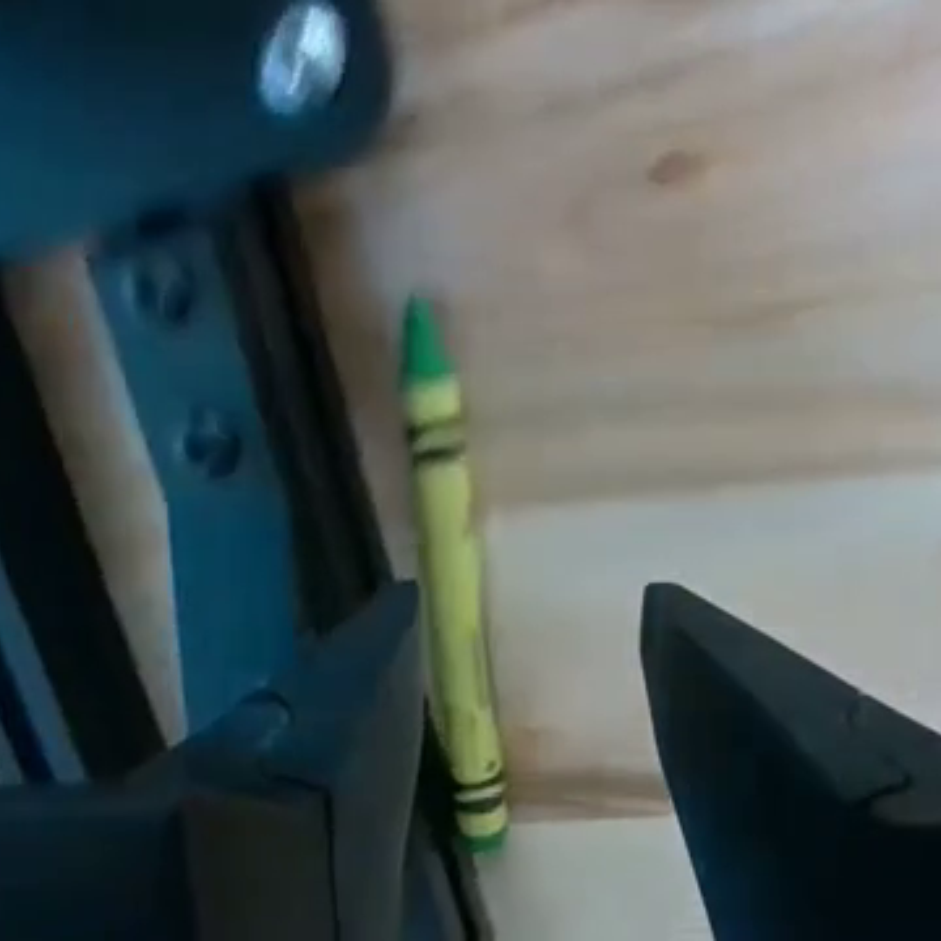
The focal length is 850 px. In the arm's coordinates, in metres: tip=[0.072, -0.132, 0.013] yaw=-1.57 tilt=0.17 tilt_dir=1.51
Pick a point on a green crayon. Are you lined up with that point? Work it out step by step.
Green crayon: pixel (448, 565)
Spot straight below the gripper: (557, 551)
Offset right in the image ≈ -0.016 m
Offset up in the image ≈ -0.002 m
Image right, in the arm's axes = (cos(yaw), sin(yaw)) = (cos(-1.57), sin(-1.57)) = (0.001, -1.000)
Image up, in the arm's axes = (-sin(yaw), cos(yaw)) = (1.000, 0.001)
Move = offset right × image right + offset up × image up = -0.016 × (0.001, -1.000) + (-0.002) × (1.000, 0.001) = (-0.002, 0.016) m
Goal = tip + move = (0.072, -0.132) + (-0.002, 0.016) = (0.070, -0.116) m
Length of the move = √((-0.002)² + 0.016²) = 0.016 m
Lined up (within 0.02 m)? 0.016 < 0.02, so yes
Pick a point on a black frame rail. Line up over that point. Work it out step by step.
Black frame rail: pixel (213, 497)
Spot straight below the gripper: (557, 551)
Offset right in the image ≈ -0.043 m
Offset up in the image ≈ 0.016 m
Image right, in the arm's axes = (cos(yaw), sin(yaw)) = (cos(-1.57), sin(-1.57)) = (0.001, -1.000)
Image up, in the arm's axes = (-sin(yaw), cos(yaw)) = (1.000, 0.001)
Move = offset right × image right + offset up × image up = -0.043 × (0.001, -1.000) + 0.016 × (1.000, 0.001) = (0.016, 0.043) m
Goal = tip + move = (0.072, -0.132) + (0.016, 0.043) = (0.088, -0.089) m
Length of the move = √(0.016² + 0.043²) = 0.046 m
Lined up before the move (within 0.02 m)? 0.046 ≥ 0.02, so no
